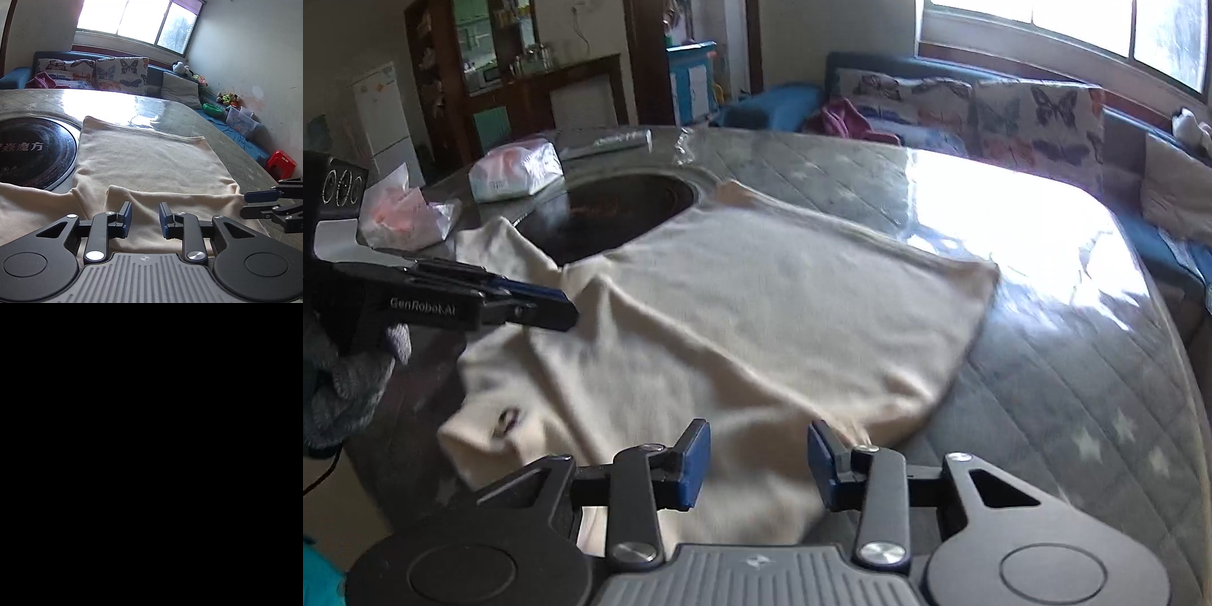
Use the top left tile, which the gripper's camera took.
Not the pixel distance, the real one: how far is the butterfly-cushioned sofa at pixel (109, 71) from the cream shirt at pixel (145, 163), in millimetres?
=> 1673mm
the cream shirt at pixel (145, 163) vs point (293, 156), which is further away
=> point (293, 156)
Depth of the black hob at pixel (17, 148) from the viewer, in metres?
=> 0.204m
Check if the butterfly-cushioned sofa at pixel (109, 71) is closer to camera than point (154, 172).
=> no
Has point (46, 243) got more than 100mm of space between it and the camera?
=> no
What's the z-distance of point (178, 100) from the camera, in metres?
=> 2.108m
